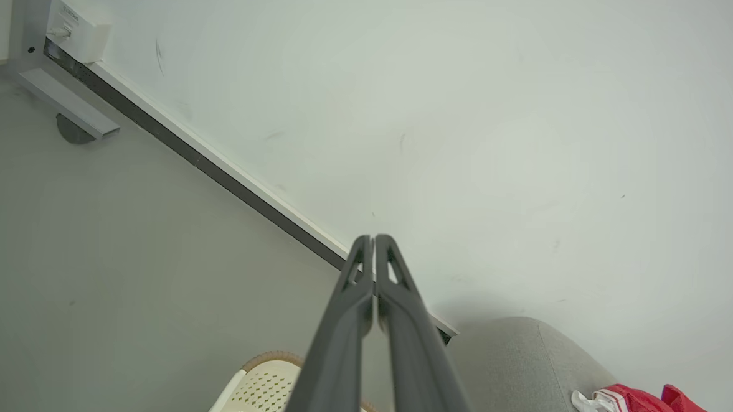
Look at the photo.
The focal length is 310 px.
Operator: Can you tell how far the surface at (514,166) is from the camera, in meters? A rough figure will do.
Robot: ~0.61 meters
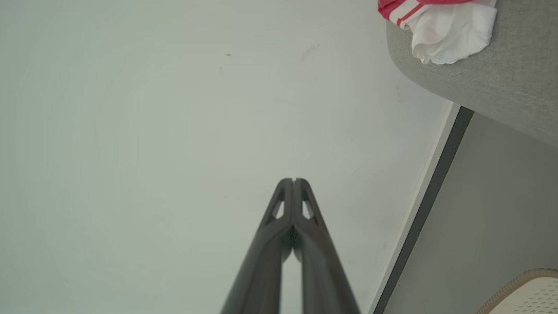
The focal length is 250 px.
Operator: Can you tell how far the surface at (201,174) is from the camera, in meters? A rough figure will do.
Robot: ~0.67 meters
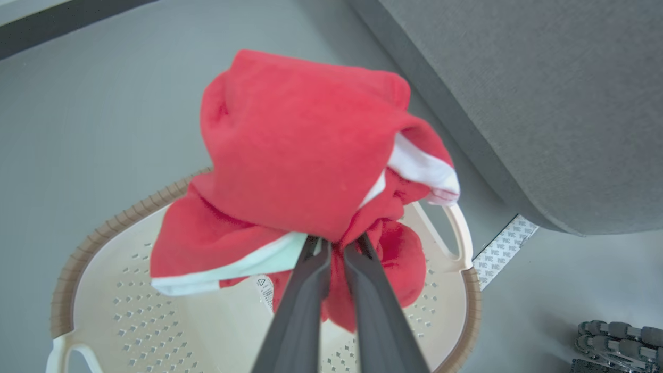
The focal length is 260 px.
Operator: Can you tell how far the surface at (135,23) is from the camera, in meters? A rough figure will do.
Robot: ~0.40 meters
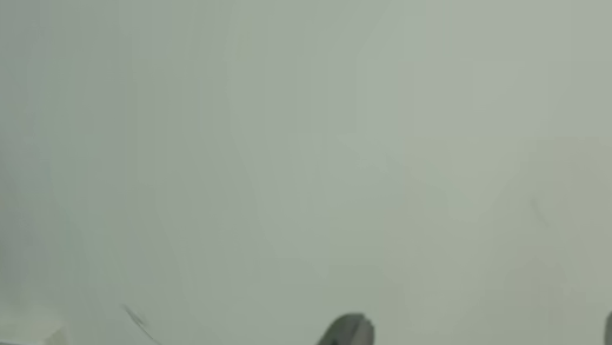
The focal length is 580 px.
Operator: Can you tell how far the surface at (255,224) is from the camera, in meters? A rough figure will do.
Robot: ~0.69 meters
